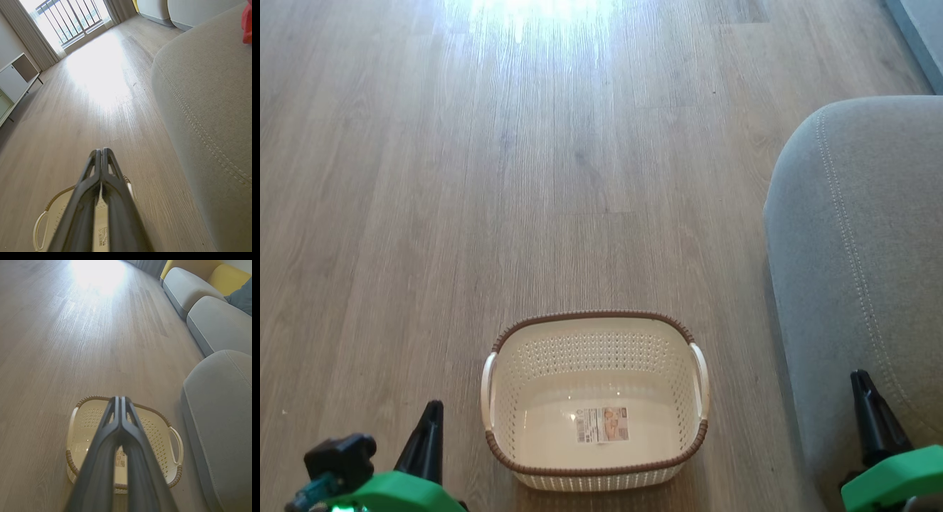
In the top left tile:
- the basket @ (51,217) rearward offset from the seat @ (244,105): 1 ft
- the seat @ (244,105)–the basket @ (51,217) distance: 2 ft
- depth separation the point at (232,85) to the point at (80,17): 9 ft
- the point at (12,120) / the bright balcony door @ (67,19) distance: 7 ft
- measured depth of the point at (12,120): 6 ft
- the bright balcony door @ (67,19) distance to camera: 10 ft
